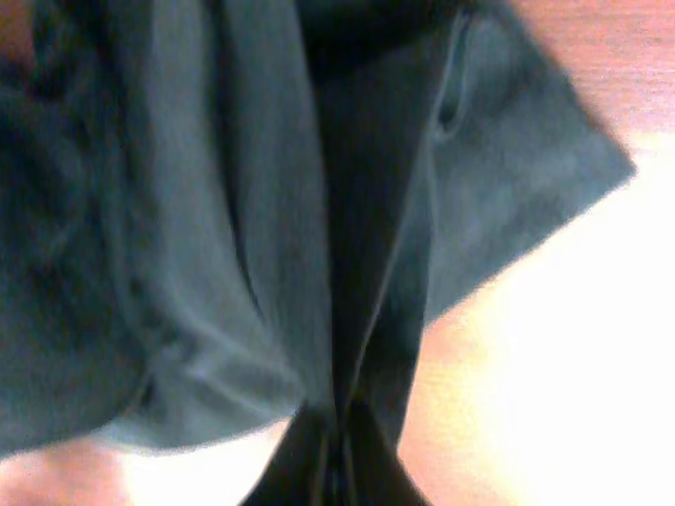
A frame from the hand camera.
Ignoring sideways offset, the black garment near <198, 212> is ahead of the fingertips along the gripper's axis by 0.081 meters.
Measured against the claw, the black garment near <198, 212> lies left.
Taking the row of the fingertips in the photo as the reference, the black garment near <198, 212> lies above it.
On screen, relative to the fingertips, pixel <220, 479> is lower.
